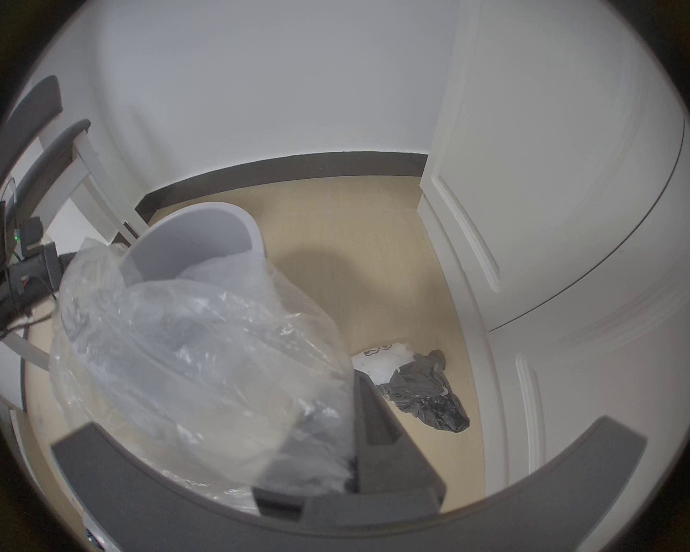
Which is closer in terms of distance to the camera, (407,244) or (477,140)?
(477,140)

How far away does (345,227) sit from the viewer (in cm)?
48.5

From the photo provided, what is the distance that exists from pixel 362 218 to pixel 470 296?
337mm

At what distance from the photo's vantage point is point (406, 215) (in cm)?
51.5

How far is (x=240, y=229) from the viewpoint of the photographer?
0.575 feet

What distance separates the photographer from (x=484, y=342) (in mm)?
265

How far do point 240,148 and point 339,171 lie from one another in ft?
1.143

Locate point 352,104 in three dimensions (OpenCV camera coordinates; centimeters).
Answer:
(1.8, -49.5, 41.6)

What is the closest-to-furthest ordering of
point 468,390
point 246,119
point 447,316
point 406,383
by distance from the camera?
point 406,383 < point 468,390 < point 447,316 < point 246,119

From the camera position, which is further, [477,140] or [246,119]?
[246,119]

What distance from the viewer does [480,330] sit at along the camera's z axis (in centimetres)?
27.8

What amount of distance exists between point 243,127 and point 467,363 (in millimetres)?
846

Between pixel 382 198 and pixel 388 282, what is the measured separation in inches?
11.99

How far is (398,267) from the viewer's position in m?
0.420

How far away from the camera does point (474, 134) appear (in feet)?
0.713

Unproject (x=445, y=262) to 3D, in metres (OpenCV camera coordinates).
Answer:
(0.229, -0.033, 0.398)

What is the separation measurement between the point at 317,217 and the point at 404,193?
304 mm

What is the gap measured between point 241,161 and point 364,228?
489 mm

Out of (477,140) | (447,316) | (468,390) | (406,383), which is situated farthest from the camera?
(447,316)

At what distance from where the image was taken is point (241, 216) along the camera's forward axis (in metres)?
0.165

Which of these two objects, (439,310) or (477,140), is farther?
(439,310)

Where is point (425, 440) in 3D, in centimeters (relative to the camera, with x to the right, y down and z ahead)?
(13.7, 28.1, 23.8)

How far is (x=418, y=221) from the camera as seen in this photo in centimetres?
50.2
